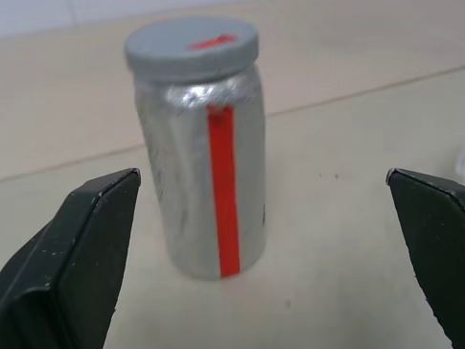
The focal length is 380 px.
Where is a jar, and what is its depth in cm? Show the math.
Location: (205, 183)
Edges: (149, 158), (265, 135)
Size in the image = sqrt((265 - 149)**2 + (158 - 135)**2) = 118 px
Real size ~ 5.1 cm
Depth = focal length * real size / size in the image = 380 * 5.1 / 118 = 16.4 cm
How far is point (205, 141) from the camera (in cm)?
14.6
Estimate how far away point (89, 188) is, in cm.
8.1
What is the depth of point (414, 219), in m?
0.090
